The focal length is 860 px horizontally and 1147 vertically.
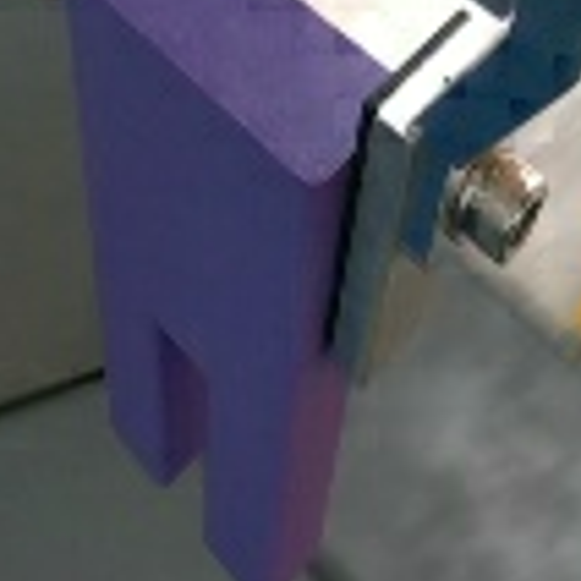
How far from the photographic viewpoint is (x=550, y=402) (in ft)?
2.003

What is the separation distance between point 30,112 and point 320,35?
0.494 meters

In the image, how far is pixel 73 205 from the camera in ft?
1.976

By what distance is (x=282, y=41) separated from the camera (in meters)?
0.120

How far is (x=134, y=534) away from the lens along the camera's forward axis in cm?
52.6

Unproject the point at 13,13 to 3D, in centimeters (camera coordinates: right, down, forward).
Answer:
(-18.7, -14.1, 57.2)

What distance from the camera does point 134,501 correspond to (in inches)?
21.59

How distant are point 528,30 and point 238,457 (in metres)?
0.082

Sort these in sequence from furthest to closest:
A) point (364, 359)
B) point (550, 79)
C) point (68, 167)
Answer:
point (68, 167)
point (364, 359)
point (550, 79)

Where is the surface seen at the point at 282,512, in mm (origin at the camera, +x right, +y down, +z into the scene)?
(-2, 30, 156)

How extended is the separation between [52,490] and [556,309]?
41.0cm

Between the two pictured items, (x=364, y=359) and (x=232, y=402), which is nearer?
(x=364, y=359)

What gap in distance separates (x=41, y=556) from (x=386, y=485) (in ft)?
0.789

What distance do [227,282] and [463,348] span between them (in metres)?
0.517

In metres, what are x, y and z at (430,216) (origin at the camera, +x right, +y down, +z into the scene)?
(0.017, -0.007, 0.111)

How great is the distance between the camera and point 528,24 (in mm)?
95

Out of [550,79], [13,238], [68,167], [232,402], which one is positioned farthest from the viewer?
[68,167]

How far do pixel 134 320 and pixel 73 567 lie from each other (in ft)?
1.163

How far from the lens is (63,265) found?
23.25 inches

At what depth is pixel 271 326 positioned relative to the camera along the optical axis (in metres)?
0.129

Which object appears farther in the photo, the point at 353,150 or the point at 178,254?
the point at 178,254

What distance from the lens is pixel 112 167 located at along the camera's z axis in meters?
0.141

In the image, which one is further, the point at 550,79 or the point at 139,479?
the point at 139,479
